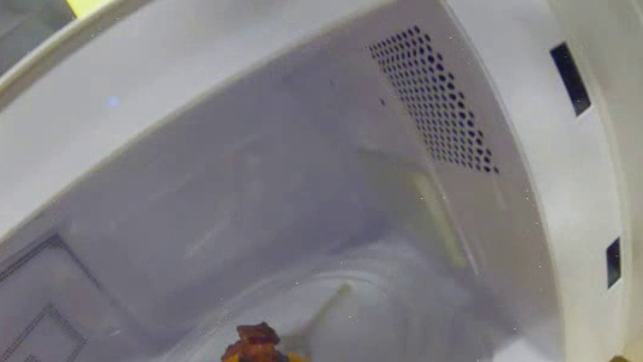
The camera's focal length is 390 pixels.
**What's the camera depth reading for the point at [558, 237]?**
11.6 centimetres

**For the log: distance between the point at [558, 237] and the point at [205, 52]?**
12.8 centimetres

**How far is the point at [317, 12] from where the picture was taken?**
7.8 centimetres

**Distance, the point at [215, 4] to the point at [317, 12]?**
2.2 centimetres

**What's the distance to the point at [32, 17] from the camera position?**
40.1 centimetres

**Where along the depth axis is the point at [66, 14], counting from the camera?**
41.7 centimetres

